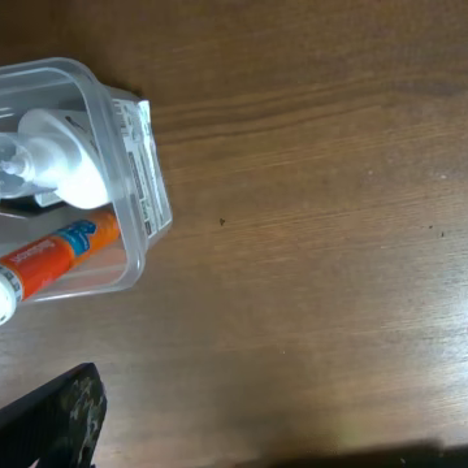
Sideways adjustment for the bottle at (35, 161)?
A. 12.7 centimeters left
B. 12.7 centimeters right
A. 12.7 centimeters left
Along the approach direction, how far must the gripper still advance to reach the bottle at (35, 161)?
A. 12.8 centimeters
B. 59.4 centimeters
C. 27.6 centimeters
A. 12.8 centimeters
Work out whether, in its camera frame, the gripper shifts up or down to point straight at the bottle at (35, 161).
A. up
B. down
A. up
